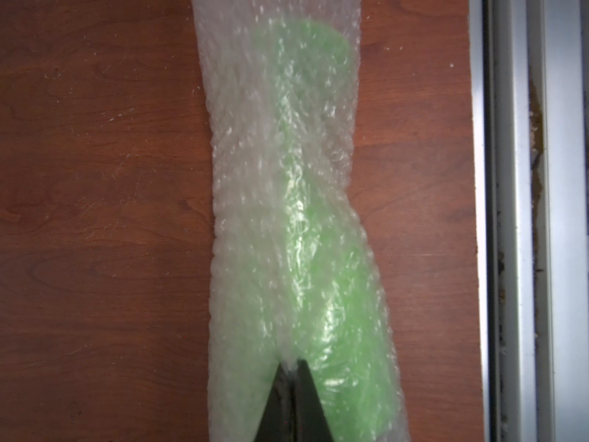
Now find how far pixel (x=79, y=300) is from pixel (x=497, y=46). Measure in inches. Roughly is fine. 14
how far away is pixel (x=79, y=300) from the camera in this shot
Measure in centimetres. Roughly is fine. 20
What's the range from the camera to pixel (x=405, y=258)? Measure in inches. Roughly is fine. 6
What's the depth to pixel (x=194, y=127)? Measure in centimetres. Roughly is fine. 19
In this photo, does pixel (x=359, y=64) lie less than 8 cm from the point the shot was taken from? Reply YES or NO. NO.
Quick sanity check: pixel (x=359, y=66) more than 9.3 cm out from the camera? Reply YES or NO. YES.
